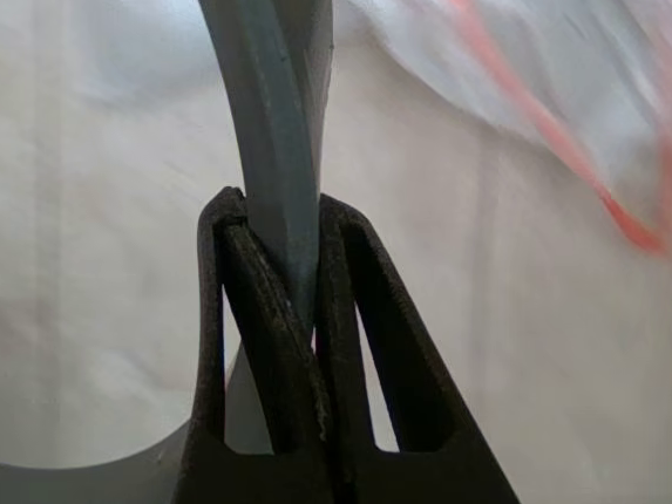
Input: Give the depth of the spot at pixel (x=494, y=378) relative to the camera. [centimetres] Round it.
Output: Close to 55 cm.
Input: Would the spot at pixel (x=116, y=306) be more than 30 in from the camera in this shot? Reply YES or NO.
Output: NO
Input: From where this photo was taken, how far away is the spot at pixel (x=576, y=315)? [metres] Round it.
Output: About 0.54 m.
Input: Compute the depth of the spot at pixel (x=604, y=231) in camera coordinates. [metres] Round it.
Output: Its depth is about 0.52 m.
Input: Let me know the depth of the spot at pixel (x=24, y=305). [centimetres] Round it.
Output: Approximately 49 cm.
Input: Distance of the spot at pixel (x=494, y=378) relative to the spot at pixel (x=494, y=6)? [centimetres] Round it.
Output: approx 26 cm
